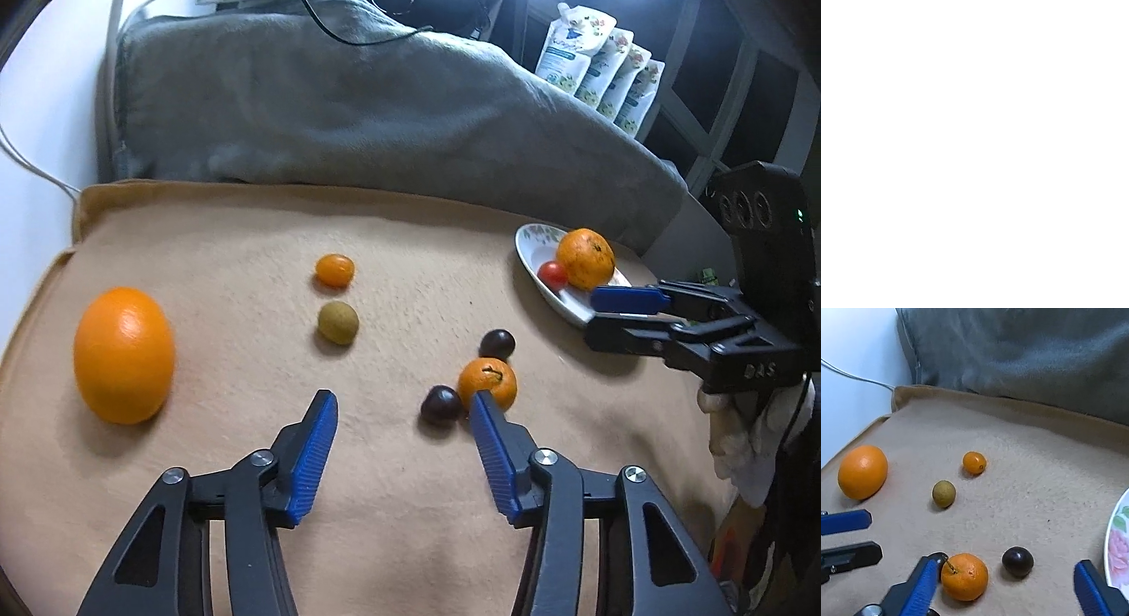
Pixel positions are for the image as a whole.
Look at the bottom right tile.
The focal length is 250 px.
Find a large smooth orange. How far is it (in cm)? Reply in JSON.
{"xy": [863, 473], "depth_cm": 27.3}
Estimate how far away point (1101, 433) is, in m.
0.26
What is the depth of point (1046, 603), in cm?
17.3
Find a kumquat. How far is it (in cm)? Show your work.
Position in the image: (974, 463)
Endpoints: (963, 457), (985, 468)
Span in the image = sqrt((985 - 963)**2 + (468 - 457)**2) = 25 px
Real span ~ 2.8 cm
Distance from the camera = focal length * real span / span in the image = 250 * 2.8 / 25 = 28.0 cm
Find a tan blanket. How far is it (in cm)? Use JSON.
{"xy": [1042, 494], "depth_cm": 23.7}
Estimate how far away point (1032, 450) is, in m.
0.27
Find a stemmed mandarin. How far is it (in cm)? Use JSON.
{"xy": [965, 576], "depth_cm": 17.3}
